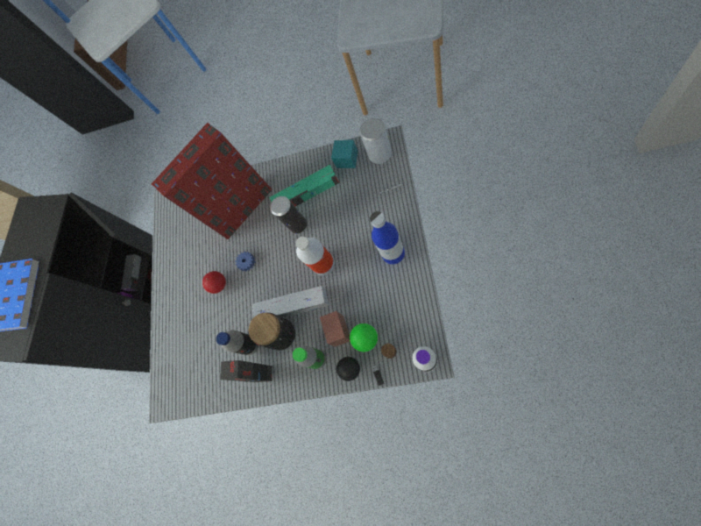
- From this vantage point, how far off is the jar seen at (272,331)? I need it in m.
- 0.985 metres
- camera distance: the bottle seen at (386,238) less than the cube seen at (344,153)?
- Yes
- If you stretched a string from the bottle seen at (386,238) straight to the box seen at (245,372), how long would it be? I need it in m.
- 0.429 metres
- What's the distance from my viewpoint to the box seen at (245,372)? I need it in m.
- 0.939 metres
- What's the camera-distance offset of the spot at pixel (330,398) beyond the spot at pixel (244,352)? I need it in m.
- 0.753 metres
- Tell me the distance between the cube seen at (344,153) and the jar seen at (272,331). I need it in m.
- 0.510 metres
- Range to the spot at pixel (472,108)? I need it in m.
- 2.059 metres
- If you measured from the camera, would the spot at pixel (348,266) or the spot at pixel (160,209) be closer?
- The spot at pixel (348,266)
